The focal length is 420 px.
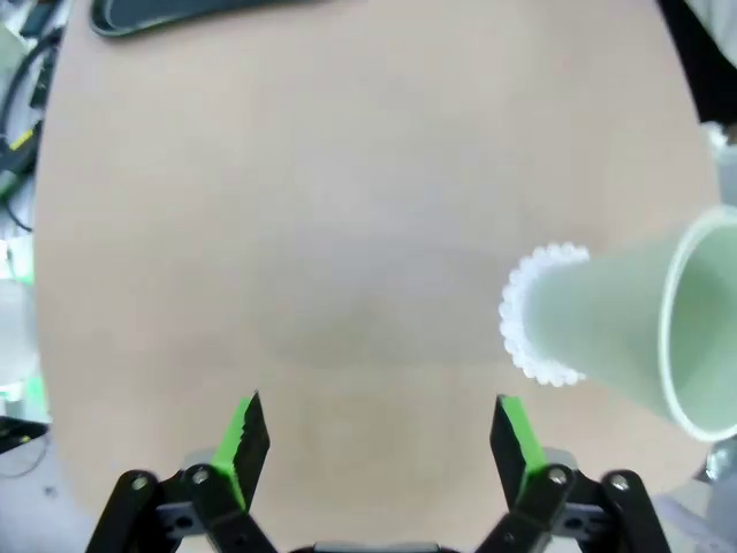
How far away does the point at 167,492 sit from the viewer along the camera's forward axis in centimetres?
8.6

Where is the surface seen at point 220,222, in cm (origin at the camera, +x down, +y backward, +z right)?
(-4.5, -27.0, -10.3)

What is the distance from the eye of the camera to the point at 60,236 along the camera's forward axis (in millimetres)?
267

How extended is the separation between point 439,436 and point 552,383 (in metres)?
0.089

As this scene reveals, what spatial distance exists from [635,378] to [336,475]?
0.208 metres

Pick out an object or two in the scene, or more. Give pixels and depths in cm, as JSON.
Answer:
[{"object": "green cup", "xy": [645, 334], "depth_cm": 12.7}]

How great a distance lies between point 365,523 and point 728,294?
0.275 metres

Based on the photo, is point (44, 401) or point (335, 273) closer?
point (335, 273)

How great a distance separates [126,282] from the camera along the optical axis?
26.8 cm

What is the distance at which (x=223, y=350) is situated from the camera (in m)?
0.270

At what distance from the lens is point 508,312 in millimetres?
273

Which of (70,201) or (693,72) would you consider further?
(693,72)

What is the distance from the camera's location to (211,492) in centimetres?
8.4

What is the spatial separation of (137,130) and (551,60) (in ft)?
1.073

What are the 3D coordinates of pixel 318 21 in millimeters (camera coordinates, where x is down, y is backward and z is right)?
(-205, -271, -40)

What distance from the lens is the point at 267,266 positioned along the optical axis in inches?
10.65

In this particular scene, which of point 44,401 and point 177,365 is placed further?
point 44,401

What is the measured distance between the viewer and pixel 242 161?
270 millimetres
